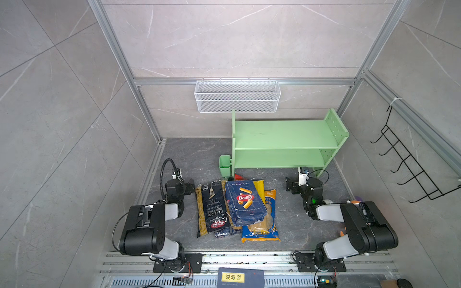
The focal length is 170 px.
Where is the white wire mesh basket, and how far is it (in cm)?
(267, 99), 89.6 cm
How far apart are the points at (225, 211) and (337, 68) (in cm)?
91.2
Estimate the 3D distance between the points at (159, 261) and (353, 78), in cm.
124.1
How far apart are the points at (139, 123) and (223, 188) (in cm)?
65.0
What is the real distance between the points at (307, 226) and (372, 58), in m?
0.87
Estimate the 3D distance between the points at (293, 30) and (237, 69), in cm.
29.8
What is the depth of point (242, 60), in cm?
86.7
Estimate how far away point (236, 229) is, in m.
0.81
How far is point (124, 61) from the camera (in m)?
0.84
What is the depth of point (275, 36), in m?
0.78
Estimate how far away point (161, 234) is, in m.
0.48
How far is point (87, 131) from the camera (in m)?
0.67
